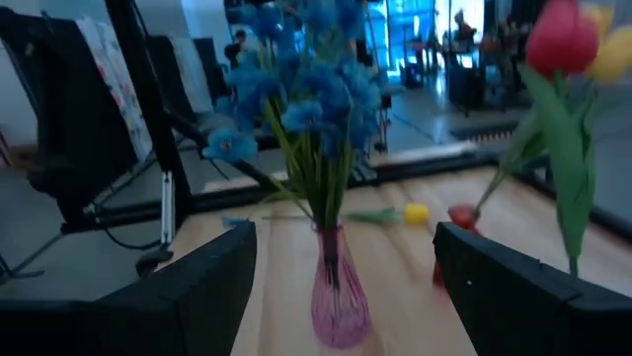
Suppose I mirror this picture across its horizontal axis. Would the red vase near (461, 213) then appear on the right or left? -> right
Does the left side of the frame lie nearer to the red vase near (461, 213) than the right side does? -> no
